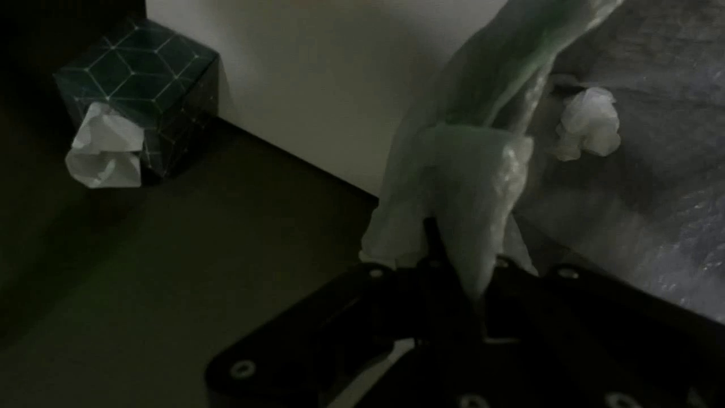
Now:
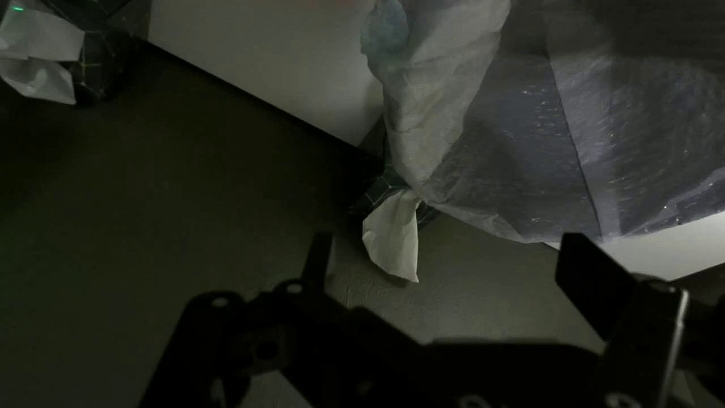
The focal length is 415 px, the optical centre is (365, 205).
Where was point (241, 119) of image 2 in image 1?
[294, 189]
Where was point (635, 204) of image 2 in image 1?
hidden
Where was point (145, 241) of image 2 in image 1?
[183, 317]
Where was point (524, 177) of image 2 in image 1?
hidden
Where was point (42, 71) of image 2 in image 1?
[112, 162]
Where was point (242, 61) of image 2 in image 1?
[297, 134]
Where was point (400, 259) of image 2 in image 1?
hidden
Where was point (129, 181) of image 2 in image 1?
[178, 256]
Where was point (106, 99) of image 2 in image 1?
[172, 176]
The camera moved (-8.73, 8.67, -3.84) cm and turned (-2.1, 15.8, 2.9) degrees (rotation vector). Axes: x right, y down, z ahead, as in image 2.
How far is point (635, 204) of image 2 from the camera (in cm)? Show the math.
In image 1: hidden, so can't triangulate
Depth by eye: about 34.1 cm
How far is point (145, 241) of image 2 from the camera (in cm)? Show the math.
In image 1: (183, 317)
Lens distortion: small
With the camera's turn undone = (183, 317) rotated by (2.1, -15.8, -2.9) degrees = (34, 333)
Parallax in x = 34 - 145 = -111 px
Pixels from centre = 34 - 365 = -331 px
Depth = (focal length * move right - pixels from centre * move ahead) / parallax = (415 * (-8.73) - (-331) * (-3.84)) / (-111) = (-3622.95 - 1271.04) / (-111) = -4893.99 / (-111) = 44.1 cm
